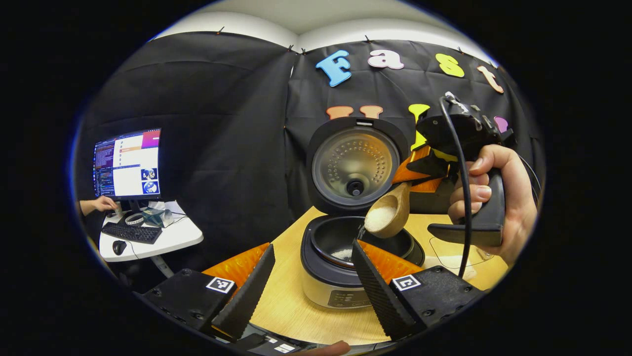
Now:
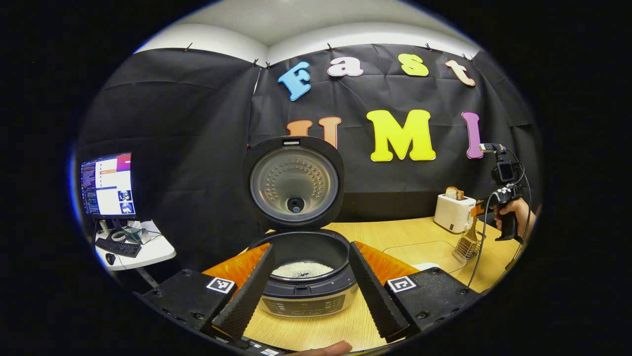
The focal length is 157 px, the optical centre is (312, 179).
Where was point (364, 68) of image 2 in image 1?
[404, 63]
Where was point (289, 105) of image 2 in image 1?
[328, 90]
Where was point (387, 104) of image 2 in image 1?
[429, 99]
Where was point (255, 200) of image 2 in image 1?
[314, 180]
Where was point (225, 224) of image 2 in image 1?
[255, 207]
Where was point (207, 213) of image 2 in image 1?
[237, 196]
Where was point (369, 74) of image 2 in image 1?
[409, 69]
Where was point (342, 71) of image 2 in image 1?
[383, 63]
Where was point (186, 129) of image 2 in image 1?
[221, 108]
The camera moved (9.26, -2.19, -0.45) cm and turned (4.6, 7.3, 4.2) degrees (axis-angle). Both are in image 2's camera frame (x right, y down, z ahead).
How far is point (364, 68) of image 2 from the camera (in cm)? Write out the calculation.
In image 1: (404, 63)
Lens distortion: too large to triangulate
Depth by eye ≈ 61.9 cm
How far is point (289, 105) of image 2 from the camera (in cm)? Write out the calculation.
In image 1: (328, 90)
Lens distortion: too large to triangulate
Depth by eye ≈ 79.1 cm
